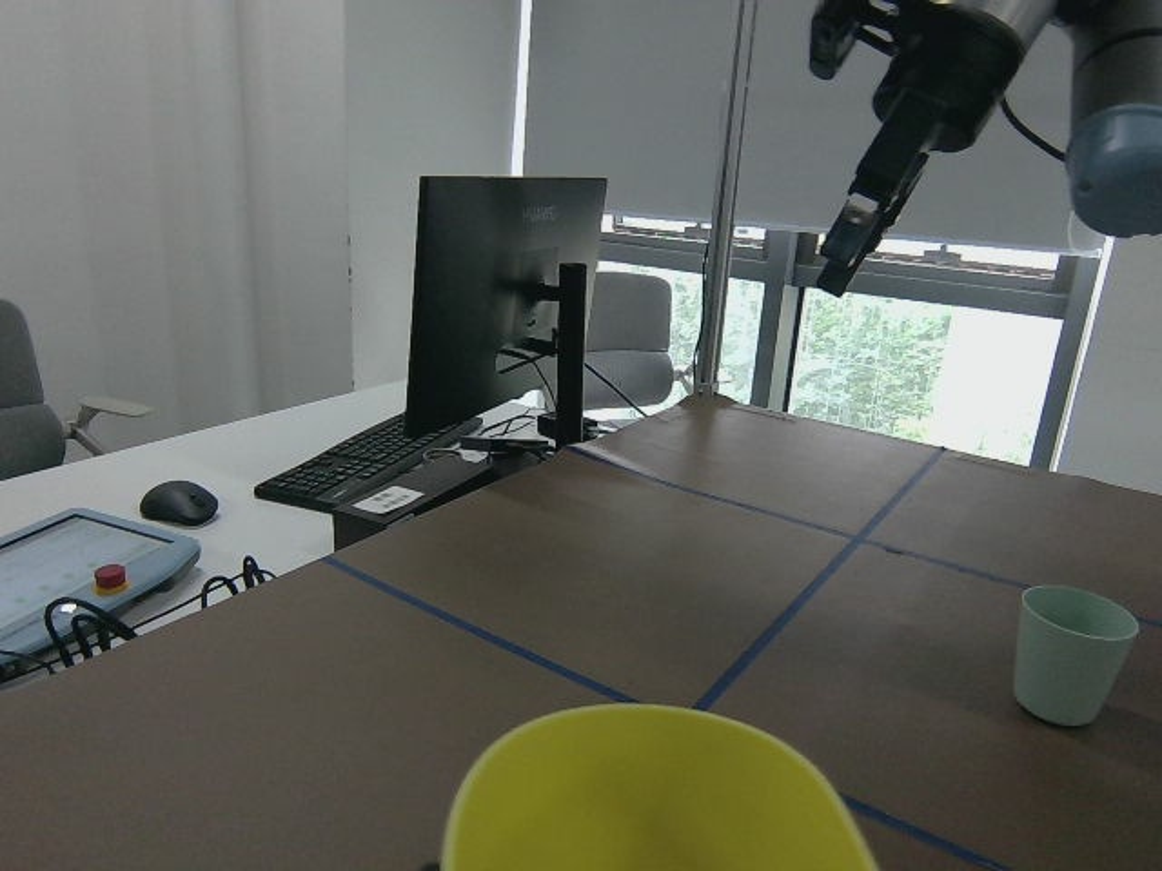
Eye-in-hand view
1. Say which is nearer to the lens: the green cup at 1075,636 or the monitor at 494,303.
Looking at the green cup at 1075,636 and the monitor at 494,303, what sits nearer the lens is the green cup.
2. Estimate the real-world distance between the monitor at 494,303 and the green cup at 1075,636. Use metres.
Straight-line distance, the monitor at 494,303 to the green cup at 1075,636: 0.820 metres.
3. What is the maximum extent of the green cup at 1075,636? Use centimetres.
The maximum extent of the green cup at 1075,636 is roughly 10.1 centimetres.
